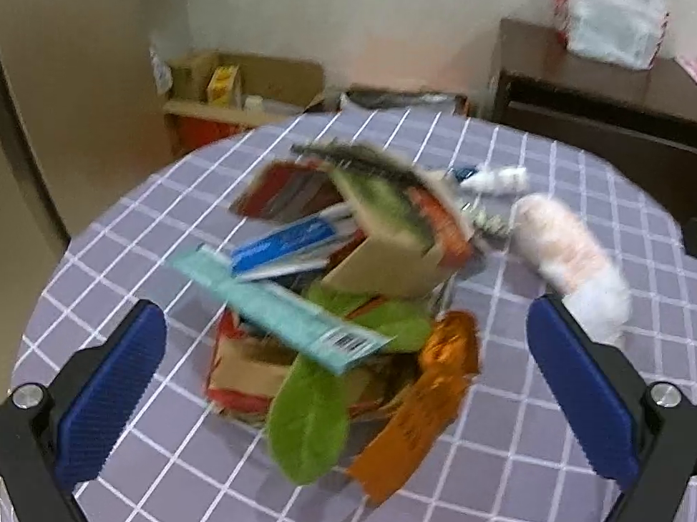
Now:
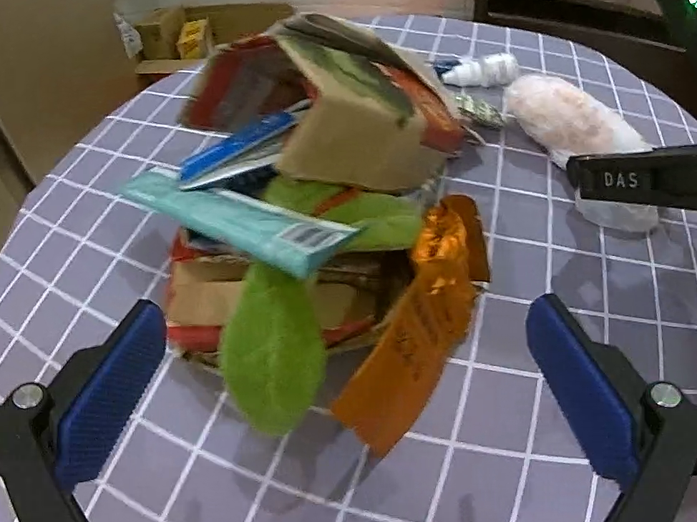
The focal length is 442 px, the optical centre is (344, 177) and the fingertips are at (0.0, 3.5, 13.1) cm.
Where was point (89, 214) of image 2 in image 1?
[134, 271]
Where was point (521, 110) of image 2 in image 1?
[526, 227]
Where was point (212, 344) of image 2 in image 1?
[249, 408]
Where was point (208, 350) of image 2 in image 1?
[244, 411]
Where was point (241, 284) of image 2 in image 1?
[286, 370]
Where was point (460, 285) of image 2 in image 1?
[455, 381]
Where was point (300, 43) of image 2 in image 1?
[350, 177]
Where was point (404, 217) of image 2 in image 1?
[416, 322]
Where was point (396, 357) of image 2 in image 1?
[399, 432]
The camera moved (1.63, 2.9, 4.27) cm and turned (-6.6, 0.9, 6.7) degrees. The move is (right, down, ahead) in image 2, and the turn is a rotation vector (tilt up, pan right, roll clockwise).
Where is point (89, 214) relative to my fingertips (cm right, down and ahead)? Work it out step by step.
Same point in image 1: (134, 271)
Lens distortion: too large to triangulate
Estimated depth ≈ 26.1 cm
Right of the camera ≈ -17.1 cm
Down from the camera ≈ 2.5 cm
Offset = (right, down, depth) - fingertips = (-17.1, 2.5, 26.1) - (0.0, 3.5, 13.1) = (-17.1, -1.0, 13.0) cm
Is that point where the fingertips would close? no
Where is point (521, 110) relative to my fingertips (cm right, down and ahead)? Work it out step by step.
Same point in image 1: (526, 227)
Lens distortion: too large to triangulate
Estimated depth ≈ 24.9 cm
Right of the camera ≈ 10.7 cm
Down from the camera ≈ -4.0 cm
Offset = (right, down, depth) - fingertips = (10.7, -4.0, 24.9) - (0.0, 3.5, 13.1) = (10.7, -7.5, 11.8) cm
Is that point where the fingertips would close? no
